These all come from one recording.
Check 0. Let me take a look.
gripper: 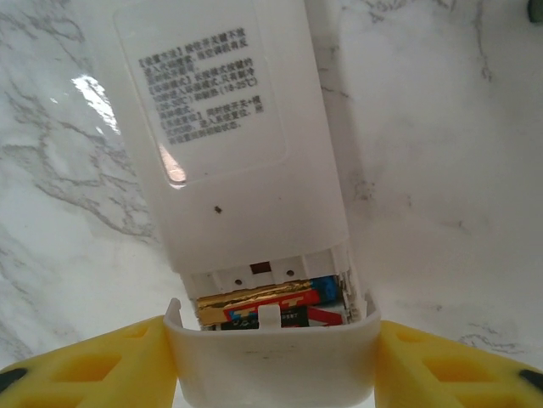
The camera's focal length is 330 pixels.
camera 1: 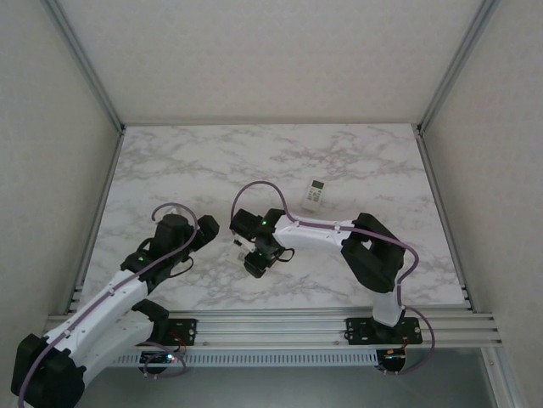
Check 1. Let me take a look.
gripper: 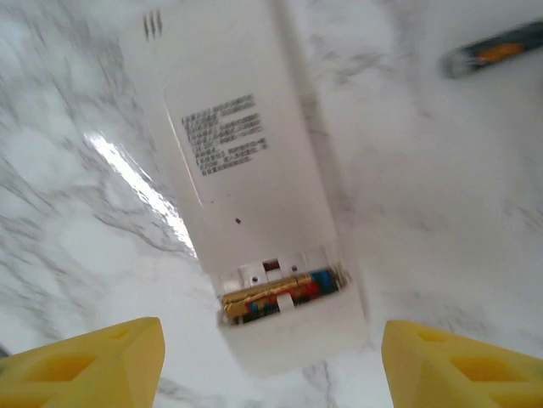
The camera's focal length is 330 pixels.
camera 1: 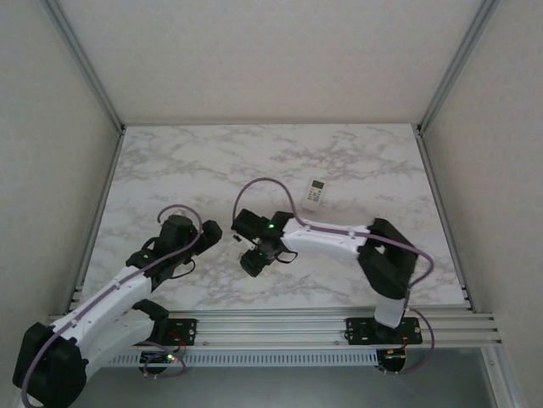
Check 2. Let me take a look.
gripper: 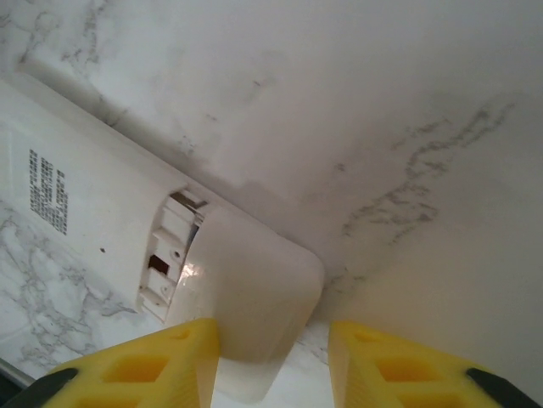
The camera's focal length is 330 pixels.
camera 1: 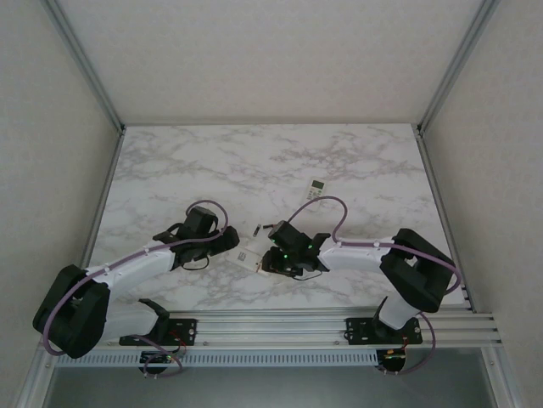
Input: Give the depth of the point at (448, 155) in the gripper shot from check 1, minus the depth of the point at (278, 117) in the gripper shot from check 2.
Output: 1.6 in.
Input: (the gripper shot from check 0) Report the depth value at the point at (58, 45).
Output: 3.7 in.
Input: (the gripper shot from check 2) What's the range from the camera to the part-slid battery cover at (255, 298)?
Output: 3.4 in.
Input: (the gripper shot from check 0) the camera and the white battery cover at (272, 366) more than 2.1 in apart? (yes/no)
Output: Yes.
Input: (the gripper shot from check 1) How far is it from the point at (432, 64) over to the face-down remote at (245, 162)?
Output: 3.0 in.
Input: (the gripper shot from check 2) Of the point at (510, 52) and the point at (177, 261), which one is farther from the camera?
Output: The point at (177, 261).
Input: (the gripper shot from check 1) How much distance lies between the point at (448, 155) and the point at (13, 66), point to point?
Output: 6.8 in.
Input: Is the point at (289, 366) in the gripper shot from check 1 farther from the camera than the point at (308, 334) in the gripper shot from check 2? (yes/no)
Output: Yes.
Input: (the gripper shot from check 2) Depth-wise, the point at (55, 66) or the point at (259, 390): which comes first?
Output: The point at (259, 390).
